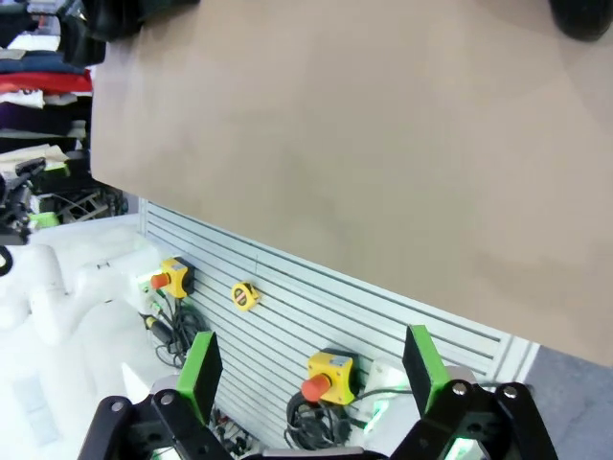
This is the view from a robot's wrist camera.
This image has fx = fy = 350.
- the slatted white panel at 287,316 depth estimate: 67 centimeters.
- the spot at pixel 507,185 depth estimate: 28 centimeters.
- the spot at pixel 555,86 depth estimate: 23 centimeters.
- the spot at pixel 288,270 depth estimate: 65 centimeters.
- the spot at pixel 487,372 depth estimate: 44 centimeters.
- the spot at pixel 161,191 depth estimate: 63 centimeters.
